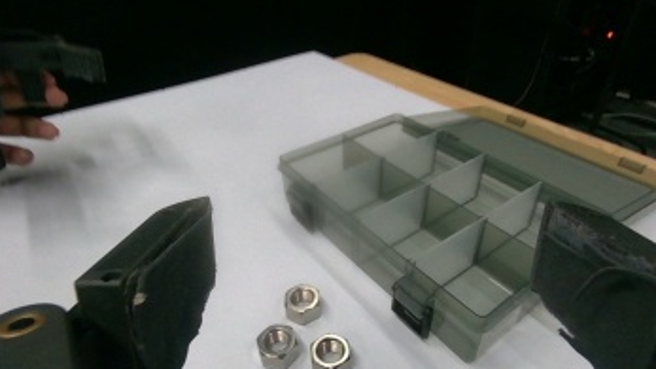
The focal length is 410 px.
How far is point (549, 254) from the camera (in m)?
0.09
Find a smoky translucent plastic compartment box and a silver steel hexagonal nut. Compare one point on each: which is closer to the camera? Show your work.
Smoky translucent plastic compartment box: pixel (426, 188), depth ≈ 28.6 cm
Silver steel hexagonal nut: pixel (303, 301), depth ≈ 25.8 cm
Comparison: 25.8 < 28.6
Answer: silver steel hexagonal nut
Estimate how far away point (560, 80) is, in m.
1.65
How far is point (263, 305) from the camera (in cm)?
25.8
